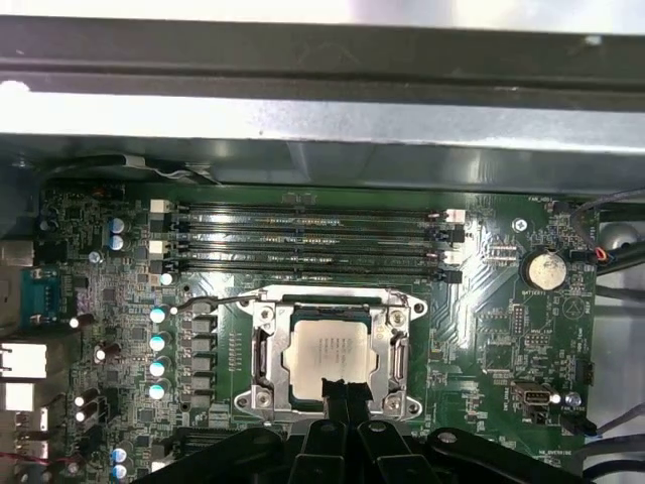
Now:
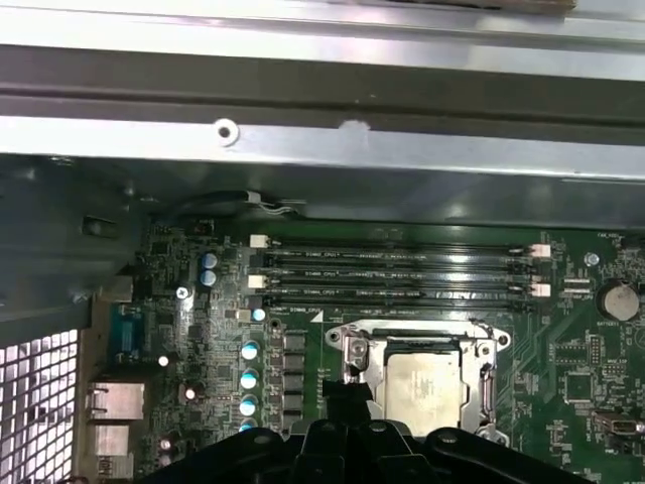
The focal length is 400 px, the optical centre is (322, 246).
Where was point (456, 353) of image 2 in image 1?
[366, 320]
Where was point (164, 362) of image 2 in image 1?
[75, 324]
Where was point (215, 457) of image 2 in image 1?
on the gripper
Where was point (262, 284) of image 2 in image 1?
[163, 249]
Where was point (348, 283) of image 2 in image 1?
[257, 249]
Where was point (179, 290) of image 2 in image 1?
[92, 255]
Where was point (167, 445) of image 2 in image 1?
[81, 401]
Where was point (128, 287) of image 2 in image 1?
[30, 252]
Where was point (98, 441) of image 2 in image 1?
[9, 397]
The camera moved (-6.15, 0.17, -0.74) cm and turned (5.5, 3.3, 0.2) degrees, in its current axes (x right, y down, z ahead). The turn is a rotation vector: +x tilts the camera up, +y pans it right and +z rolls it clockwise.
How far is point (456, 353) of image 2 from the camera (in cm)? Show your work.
Same point in image 1: (366, 320)
Lens distortion: small
Corrected for the turn = (366, 320) rotated by (-5.5, -3.3, -0.2) degrees = (344, 360)
Disparity in x = 344 - 456 = -112 px
Pixels from centre = 344 - 322 = 22 px
Depth = (focal length × move right - pixels from centre × move ahead) / disparity = (400 × (-6.15) - 22 × (-0.74)) / (-112) = (-2460 - (-16.28)) / (-112) = -2443.72 / (-112) = 21.8 cm
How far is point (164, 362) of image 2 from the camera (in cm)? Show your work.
Same point in image 1: (75, 324)
Lens distortion: small
Corrected for the turn = (75, 324) rotated by (-5.5, -3.3, -0.2) degrees = (36, 370)
Disparity in x = 36 - 164 = -128 px
Pixels from centre = 36 - 322 = -286 px
Depth = (focal length × move right - pixels from centre × move ahead) / disparity = (400 × (-6.15) - (-286) × (-0.74)) / (-128) = (-2460 - 211.64) / (-128) = -2671.64 / (-128) = 20.9 cm
